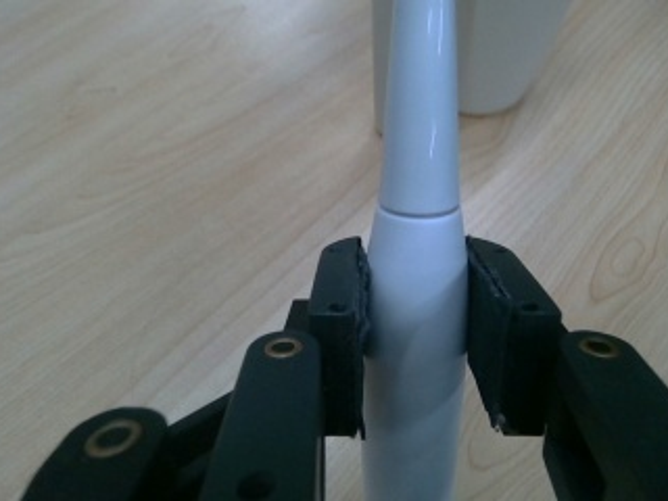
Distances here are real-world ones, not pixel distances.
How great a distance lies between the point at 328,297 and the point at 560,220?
19.4cm

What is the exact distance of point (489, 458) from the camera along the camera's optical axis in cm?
18.8

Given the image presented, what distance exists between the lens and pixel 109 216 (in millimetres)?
245

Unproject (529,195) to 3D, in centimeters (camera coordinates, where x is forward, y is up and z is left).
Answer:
(23.7, 3.0, -10.6)

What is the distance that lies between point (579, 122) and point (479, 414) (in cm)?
17.8

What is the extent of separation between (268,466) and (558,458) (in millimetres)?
47

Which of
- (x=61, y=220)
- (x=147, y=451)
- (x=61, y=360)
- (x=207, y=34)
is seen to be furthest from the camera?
(x=207, y=34)

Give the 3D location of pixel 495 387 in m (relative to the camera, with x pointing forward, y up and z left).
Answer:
(0.079, -0.025, -0.029)

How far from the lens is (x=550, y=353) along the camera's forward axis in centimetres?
7.4

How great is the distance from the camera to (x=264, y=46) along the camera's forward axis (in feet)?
0.943

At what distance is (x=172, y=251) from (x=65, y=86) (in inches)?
5.33

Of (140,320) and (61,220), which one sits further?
(61,220)

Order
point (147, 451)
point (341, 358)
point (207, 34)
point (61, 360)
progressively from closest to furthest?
point (147, 451)
point (341, 358)
point (61, 360)
point (207, 34)

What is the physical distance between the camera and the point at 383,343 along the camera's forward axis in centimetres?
9.6

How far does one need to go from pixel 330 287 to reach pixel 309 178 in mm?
170

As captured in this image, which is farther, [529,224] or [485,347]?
[529,224]

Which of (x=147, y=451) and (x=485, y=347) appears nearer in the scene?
(x=147, y=451)

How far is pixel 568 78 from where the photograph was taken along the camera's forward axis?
0.268 m

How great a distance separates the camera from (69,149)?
0.264 meters

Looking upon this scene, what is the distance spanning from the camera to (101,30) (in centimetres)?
30.0

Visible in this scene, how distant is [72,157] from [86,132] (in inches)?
0.69

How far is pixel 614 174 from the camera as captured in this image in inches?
9.44

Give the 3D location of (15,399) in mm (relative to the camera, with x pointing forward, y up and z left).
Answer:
(210, -67, 141)
